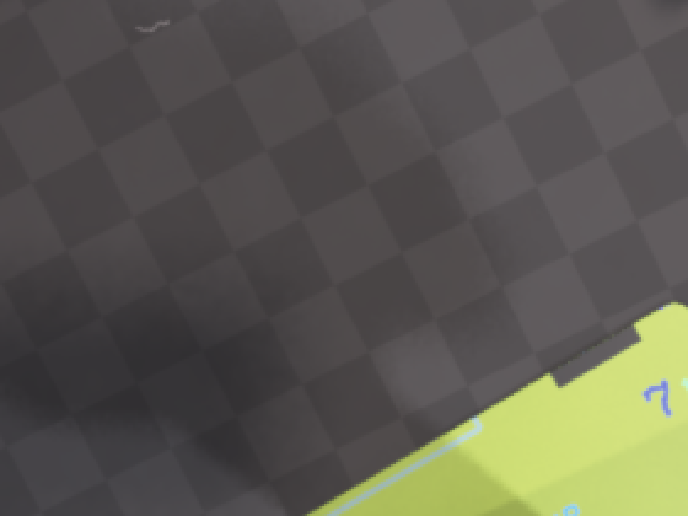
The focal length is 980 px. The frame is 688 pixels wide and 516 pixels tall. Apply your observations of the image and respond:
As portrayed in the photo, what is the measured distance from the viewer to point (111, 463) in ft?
0.55

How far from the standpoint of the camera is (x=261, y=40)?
0.522ft

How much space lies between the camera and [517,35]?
0.15 meters

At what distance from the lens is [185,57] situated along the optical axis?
161mm

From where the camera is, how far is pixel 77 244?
0.542 ft

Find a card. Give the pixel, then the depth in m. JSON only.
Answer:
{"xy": [561, 490], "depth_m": 0.156}

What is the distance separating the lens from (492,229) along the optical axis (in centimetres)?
15.6

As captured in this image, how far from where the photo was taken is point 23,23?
0.539 ft
